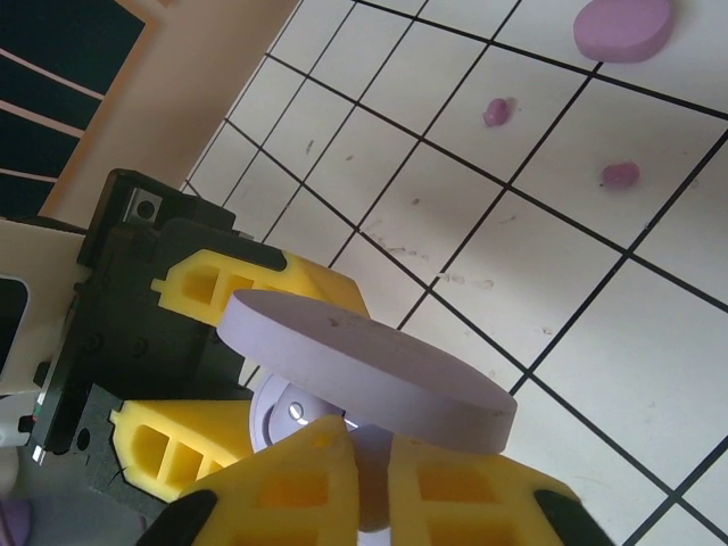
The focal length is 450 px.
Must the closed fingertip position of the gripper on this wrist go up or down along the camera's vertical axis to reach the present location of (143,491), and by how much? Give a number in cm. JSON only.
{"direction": "down", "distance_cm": 2.4}

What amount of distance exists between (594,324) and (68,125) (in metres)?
0.63

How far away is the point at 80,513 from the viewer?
533 millimetres

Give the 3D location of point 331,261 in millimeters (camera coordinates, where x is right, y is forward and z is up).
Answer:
(-31, 429, 16)

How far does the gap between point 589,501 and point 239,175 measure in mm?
479

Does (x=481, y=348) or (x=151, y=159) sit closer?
(x=481, y=348)

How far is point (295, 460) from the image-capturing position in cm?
7.2

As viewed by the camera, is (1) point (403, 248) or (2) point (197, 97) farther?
(2) point (197, 97)

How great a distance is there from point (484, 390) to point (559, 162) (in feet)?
0.97

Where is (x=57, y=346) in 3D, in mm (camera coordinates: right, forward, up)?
(-95, 138, -21)

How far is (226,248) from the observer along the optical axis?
0.406 ft

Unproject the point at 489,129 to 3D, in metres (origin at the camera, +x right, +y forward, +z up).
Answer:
(0.103, 0.367, 0.122)

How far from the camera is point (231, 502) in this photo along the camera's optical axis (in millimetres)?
61

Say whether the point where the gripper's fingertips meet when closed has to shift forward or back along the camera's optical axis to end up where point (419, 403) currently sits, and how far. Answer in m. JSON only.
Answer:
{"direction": "back", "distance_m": 0.028}

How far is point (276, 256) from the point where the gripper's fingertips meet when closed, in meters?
0.06

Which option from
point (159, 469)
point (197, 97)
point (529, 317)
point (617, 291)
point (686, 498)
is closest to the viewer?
point (159, 469)

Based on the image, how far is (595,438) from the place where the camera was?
27.0 centimetres

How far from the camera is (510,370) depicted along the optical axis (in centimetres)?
30.9

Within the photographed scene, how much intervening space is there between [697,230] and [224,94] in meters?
0.57

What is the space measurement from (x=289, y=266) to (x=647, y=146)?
11.20 inches

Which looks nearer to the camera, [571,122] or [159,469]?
[159,469]

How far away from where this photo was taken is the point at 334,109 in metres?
0.48

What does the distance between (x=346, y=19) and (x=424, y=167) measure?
241mm

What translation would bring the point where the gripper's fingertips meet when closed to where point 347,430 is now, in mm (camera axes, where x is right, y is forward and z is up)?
(-5, -9, 6)

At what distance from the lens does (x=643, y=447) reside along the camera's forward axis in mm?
256

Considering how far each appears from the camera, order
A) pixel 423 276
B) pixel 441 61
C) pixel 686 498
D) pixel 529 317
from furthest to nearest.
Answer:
pixel 441 61 > pixel 423 276 > pixel 529 317 > pixel 686 498

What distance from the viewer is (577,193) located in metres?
0.31
